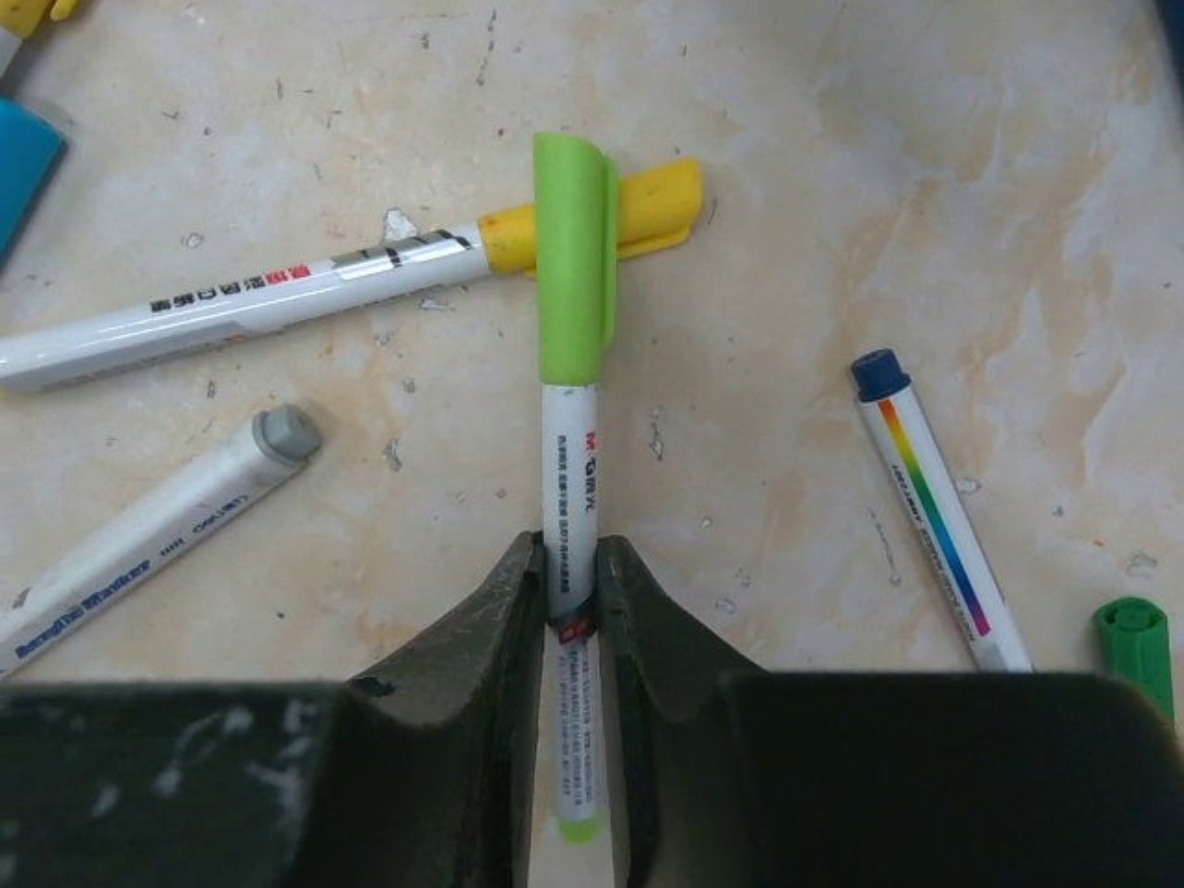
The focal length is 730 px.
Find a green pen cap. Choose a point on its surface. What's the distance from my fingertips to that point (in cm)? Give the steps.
Where the fingertips would meet: pixel (573, 548), depth ~ 14.9 cm
Green pen cap: pixel (578, 193), depth ~ 11.8 cm
Ahead = object depth - fingertip depth = 11.8 - 14.9 = -3.1 cm
Right of the fingertips ~ 0.1 cm
Down from the fingertips ~ -6.2 cm
Straight-line distance = sqrt(ahead**2 + right**2 + down**2) = sqrt((-3.1)**2 + 0.1**2 + (-6.2)**2) = 6.9 cm
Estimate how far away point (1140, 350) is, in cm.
15.5
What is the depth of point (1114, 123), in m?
0.15
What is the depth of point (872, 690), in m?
0.03
